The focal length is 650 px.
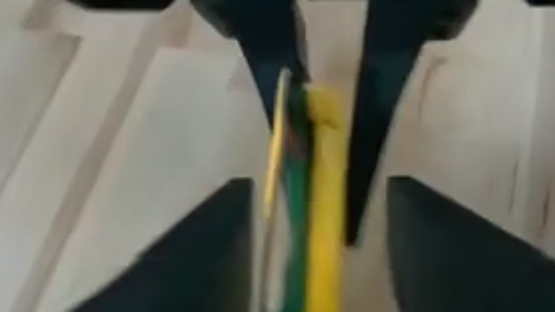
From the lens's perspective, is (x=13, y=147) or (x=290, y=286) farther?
(x=13, y=147)

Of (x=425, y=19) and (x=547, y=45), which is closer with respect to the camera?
(x=425, y=19)

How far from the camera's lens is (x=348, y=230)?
0.186 meters

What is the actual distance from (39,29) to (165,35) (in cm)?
7.4

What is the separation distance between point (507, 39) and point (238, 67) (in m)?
0.121

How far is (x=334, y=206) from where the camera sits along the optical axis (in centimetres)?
14.9

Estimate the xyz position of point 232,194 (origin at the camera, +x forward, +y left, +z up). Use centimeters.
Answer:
(10.0, 0.7, -0.6)

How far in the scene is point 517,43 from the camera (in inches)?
11.03

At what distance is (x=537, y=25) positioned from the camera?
0.282 metres

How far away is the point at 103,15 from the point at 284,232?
23.5 centimetres

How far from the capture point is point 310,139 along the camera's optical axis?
15.4cm

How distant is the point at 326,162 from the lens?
152mm

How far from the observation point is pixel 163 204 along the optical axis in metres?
0.277

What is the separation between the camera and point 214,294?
0.069 meters

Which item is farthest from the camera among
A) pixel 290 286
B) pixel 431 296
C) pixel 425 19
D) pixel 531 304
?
pixel 425 19

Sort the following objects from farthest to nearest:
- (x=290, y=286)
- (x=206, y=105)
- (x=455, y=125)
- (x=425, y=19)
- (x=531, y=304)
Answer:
(x=206, y=105), (x=455, y=125), (x=425, y=19), (x=290, y=286), (x=531, y=304)

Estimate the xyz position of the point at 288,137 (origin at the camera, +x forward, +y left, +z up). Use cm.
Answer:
(15.0, -0.2, 0.4)

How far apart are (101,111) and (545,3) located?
19.8 cm

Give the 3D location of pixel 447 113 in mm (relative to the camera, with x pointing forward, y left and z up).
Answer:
(271, -70, 18)

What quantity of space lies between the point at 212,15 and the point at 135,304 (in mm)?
130

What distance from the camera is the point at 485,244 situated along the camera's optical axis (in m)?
0.081

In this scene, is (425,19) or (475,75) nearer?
(425,19)
